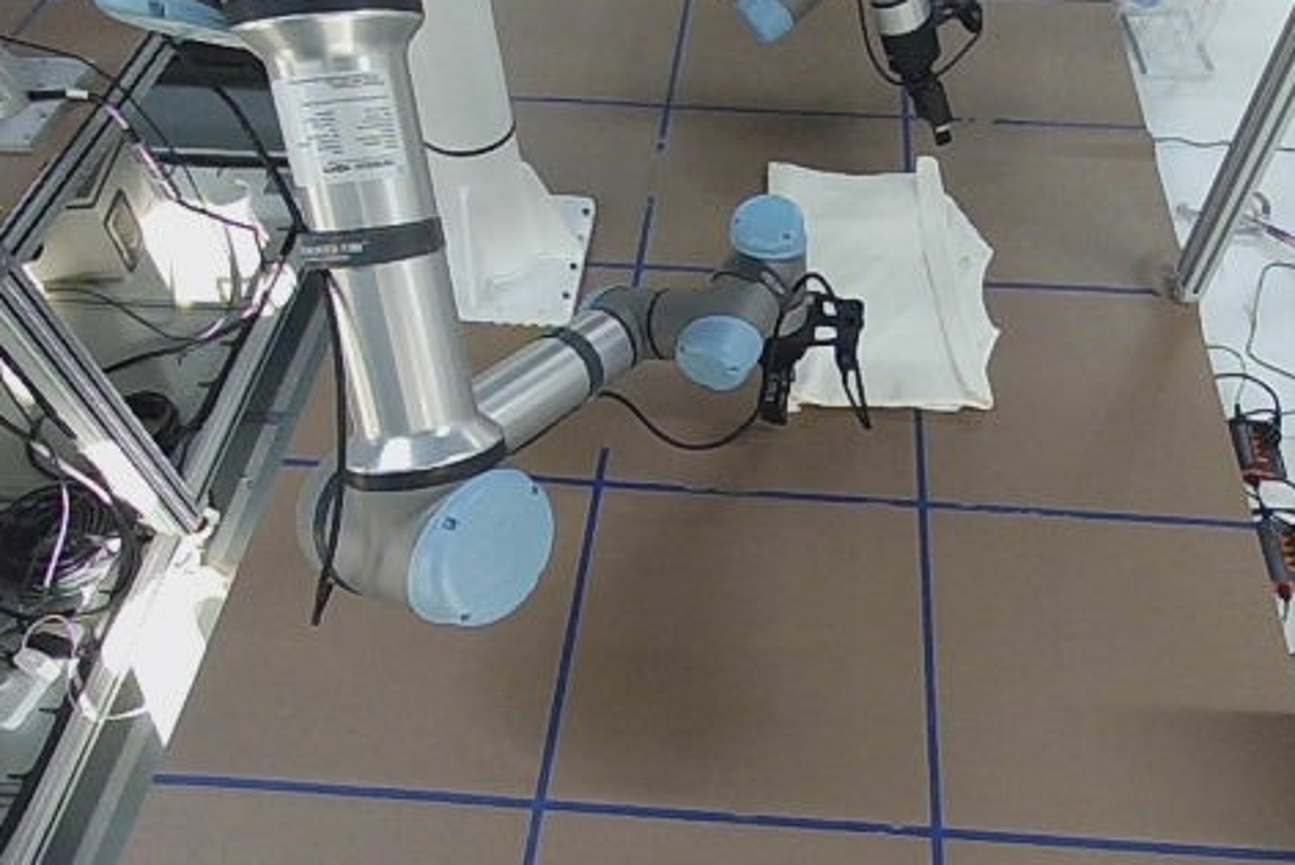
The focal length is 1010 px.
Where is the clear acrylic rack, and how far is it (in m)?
(1175, 37), 1.975 m
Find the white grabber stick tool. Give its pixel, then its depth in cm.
(1257, 212), 166.6 cm
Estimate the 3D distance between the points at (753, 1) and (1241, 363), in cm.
87.0
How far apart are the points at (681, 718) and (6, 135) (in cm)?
154.0
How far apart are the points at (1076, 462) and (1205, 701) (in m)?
0.33
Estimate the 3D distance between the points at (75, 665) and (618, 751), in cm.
135.5
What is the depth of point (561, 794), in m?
1.03
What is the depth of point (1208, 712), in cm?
107.9
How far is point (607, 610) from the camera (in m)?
1.15
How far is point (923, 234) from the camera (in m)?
1.50
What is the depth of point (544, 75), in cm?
176.2
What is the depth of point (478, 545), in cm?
70.0
